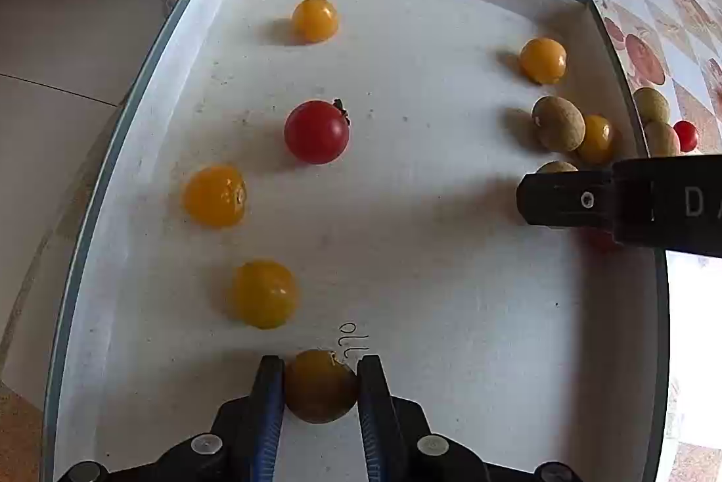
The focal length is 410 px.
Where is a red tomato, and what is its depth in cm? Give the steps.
Pixel: (315, 127)
Opposite edges: (284, 131), (348, 131)
Size in the image = 348 − 284 = 64 px
True size ≈ 2.2 cm
Distance = focal length × true size ÷ size in the image = 410 × 2.2 ÷ 64 = 14.1 cm
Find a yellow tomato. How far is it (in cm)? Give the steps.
Pixel: (264, 287)
Opposite edges: (265, 260), (265, 329)
Size in the image = 329 − 260 = 69 px
True size ≈ 2.1 cm
Distance = focal length × true size ÷ size in the image = 410 × 2.1 ÷ 69 = 12.5 cm
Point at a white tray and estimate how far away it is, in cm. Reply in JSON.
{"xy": [531, 344], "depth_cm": 13.9}
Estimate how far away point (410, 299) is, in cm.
13.9
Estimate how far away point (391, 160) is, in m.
0.152
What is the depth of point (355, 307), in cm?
13.7
